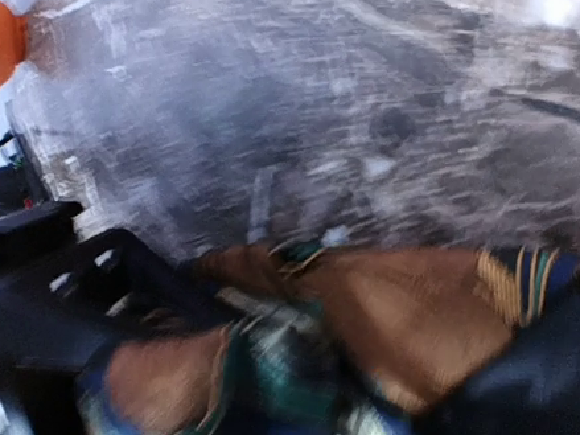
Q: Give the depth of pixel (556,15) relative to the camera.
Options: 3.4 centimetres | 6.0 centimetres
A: 6.0 centimetres
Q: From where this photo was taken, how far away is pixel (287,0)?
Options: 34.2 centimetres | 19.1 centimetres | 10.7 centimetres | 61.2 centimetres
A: 10.7 centimetres
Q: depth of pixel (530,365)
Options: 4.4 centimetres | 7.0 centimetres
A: 7.0 centimetres
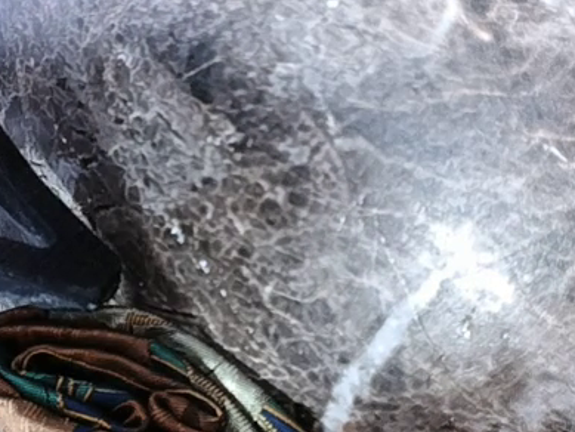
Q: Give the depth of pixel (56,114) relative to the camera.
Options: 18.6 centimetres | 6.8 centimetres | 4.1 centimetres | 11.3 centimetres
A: 11.3 centimetres
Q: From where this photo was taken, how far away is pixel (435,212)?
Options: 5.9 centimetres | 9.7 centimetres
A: 5.9 centimetres
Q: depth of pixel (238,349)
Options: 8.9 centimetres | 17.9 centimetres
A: 8.9 centimetres
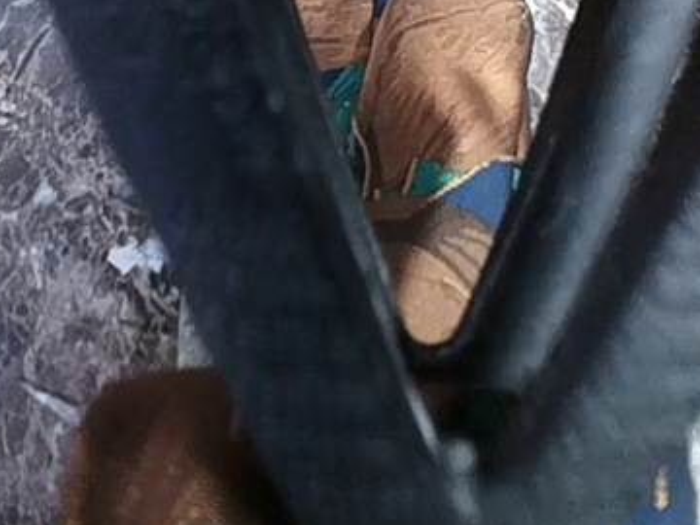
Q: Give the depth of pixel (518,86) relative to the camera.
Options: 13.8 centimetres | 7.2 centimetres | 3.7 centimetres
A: 13.8 centimetres
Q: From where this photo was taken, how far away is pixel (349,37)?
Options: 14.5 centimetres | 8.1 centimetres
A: 14.5 centimetres
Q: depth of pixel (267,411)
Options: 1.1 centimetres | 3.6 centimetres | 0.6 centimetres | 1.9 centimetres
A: 3.6 centimetres
